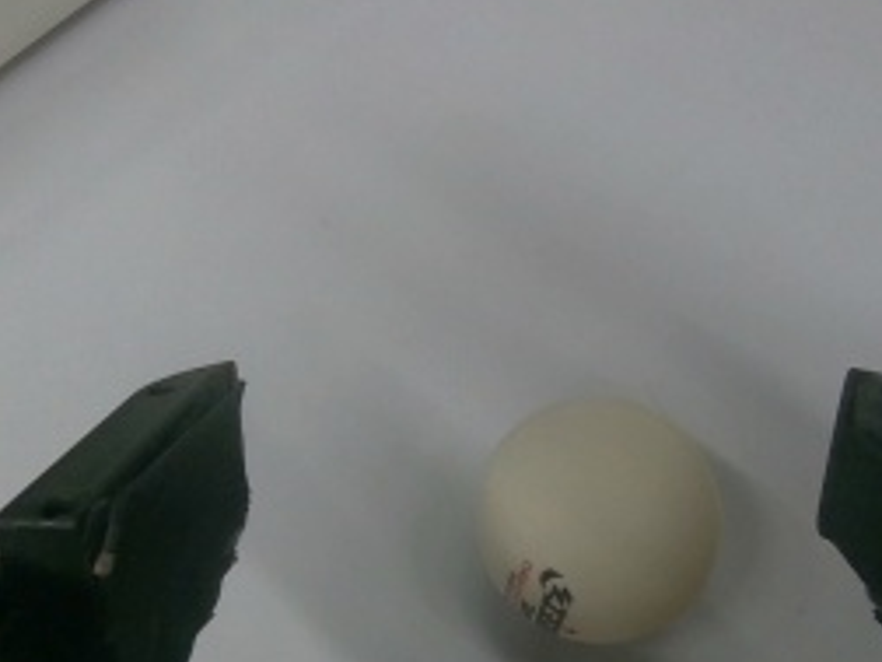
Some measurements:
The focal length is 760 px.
[request] Is the breadth of the cream ping-pong ball @ (600, 520) smaller than 1.5cm? Yes or no?
[reply] No.
[request] Depth of the cream ping-pong ball @ (600, 520) from the viewer? (in cm) Just the number.
[reply] 11.2
